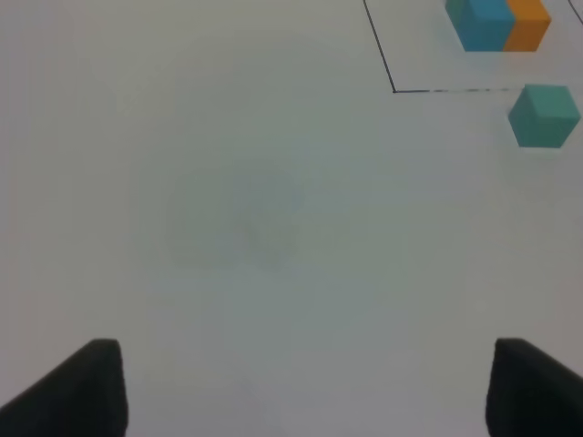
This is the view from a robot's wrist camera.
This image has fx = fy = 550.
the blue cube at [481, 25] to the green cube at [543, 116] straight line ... 13.7 cm.
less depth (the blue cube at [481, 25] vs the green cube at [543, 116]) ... The green cube.
